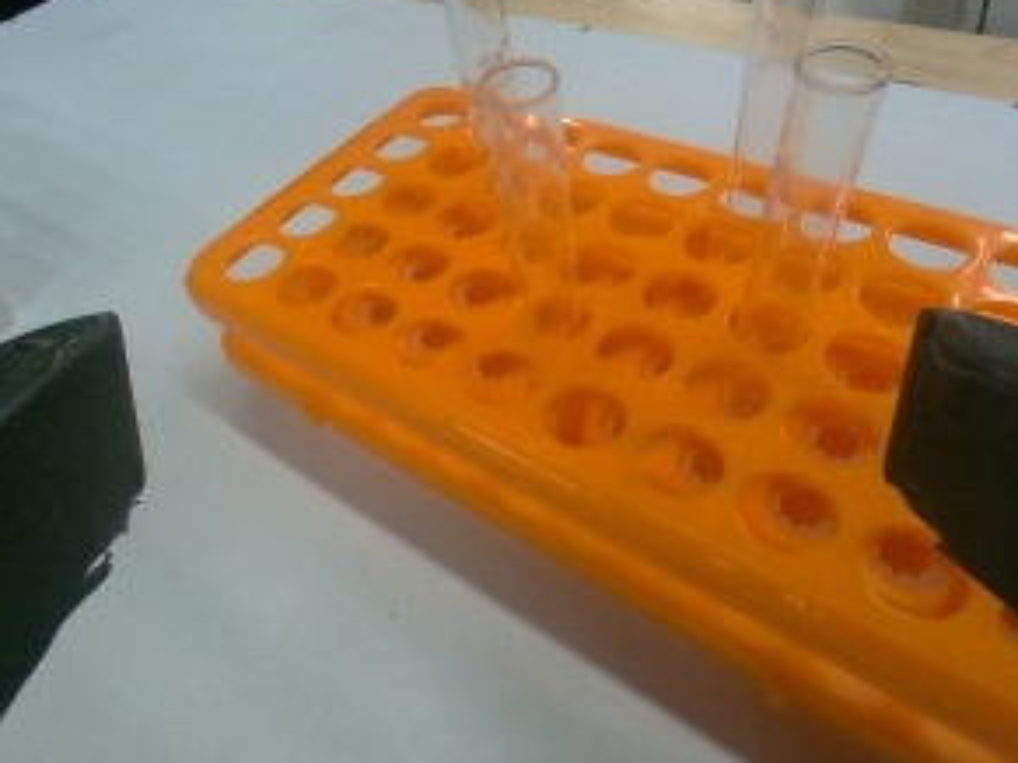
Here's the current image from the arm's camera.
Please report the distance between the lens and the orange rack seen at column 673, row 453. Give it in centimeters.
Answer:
16.0 centimeters
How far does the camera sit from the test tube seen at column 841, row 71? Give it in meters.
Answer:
0.128 meters
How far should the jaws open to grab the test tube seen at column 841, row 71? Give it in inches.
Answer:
0.6 inches
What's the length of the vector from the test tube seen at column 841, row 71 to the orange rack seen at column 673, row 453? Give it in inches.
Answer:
3.1 inches
